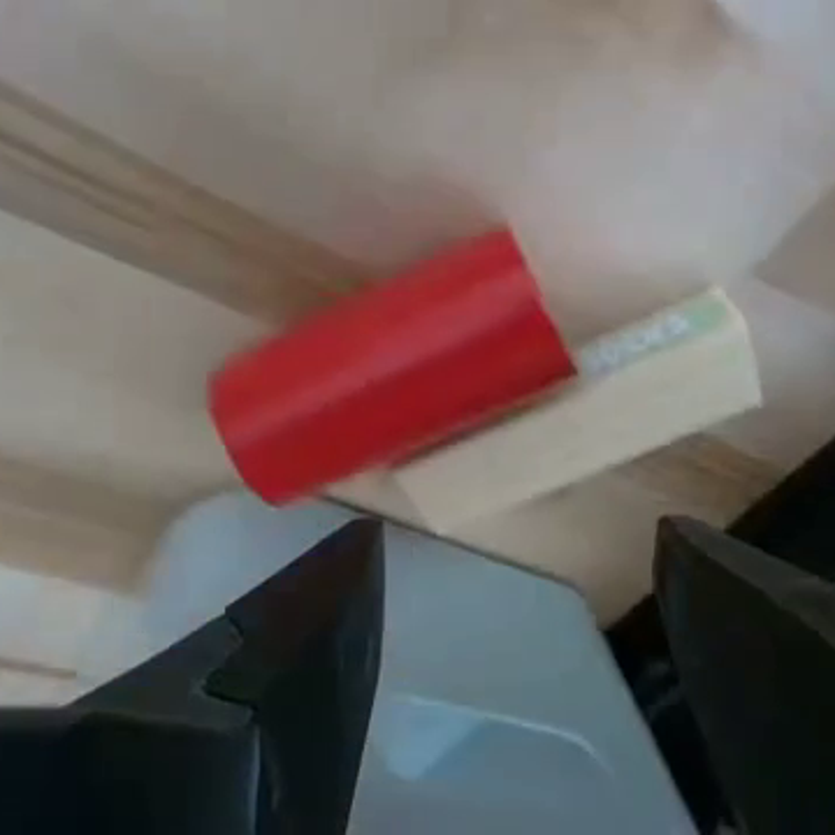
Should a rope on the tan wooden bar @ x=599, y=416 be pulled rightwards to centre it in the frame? no
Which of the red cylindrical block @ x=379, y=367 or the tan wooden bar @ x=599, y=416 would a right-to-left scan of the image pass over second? the red cylindrical block
